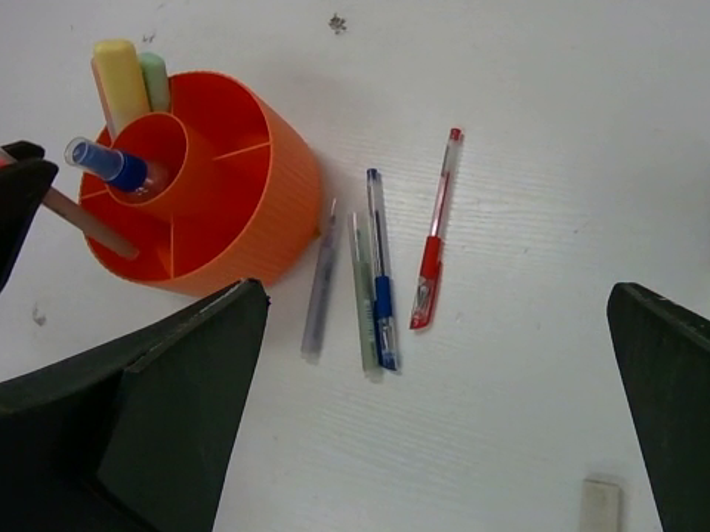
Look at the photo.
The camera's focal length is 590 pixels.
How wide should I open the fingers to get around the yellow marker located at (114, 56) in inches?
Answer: 1 in
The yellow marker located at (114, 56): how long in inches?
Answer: 2 in
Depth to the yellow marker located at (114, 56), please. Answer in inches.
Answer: 14 in
